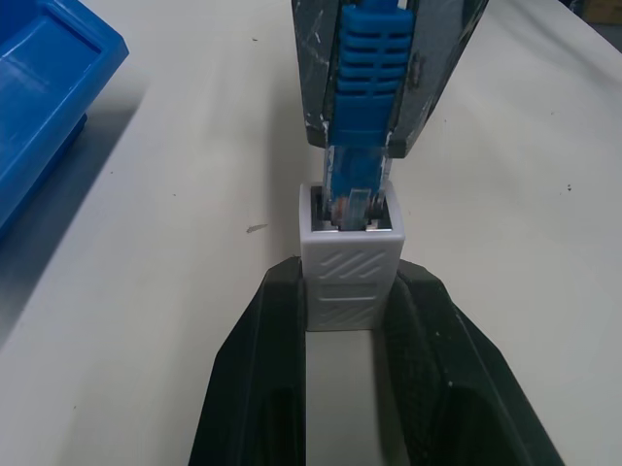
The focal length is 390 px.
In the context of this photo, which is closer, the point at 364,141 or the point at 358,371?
the point at 364,141

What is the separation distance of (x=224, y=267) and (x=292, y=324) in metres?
0.05

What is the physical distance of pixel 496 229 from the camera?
0.386 ft

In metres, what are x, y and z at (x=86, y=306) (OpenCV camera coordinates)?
(-0.061, 0.020, 0.104)

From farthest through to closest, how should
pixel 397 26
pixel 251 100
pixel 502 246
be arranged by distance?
pixel 251 100 > pixel 502 246 > pixel 397 26

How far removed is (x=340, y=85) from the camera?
6.1cm

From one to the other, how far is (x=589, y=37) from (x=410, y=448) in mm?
244

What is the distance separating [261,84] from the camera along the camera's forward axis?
18.1 cm

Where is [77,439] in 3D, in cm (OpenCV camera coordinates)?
(-5.1, 4.5, 8.3)

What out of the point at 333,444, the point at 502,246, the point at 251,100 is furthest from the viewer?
the point at 251,100

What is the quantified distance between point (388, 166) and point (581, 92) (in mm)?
157

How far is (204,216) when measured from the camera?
0.409 ft

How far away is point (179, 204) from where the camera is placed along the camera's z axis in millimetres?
129

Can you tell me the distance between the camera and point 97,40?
13.3 centimetres

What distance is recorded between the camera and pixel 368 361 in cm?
9.1

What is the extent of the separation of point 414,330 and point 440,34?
49 millimetres

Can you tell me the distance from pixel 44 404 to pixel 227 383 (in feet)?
0.19

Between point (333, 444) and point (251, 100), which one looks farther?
point (251, 100)

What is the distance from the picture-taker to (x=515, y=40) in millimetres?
209

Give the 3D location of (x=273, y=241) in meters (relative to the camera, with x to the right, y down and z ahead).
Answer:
(-0.011, 0.002, 0.118)

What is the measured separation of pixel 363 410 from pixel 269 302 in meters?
0.04

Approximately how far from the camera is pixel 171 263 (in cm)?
11.2

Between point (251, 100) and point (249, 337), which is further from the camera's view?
point (251, 100)
